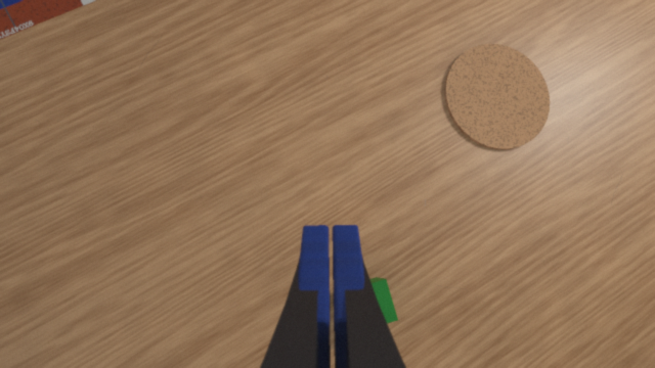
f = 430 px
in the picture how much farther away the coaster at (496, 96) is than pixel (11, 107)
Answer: 59 millimetres.
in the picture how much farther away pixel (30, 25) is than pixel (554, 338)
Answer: 821 millimetres.
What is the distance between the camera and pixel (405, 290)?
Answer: 367 millimetres.
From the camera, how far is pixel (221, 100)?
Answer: 373 millimetres.
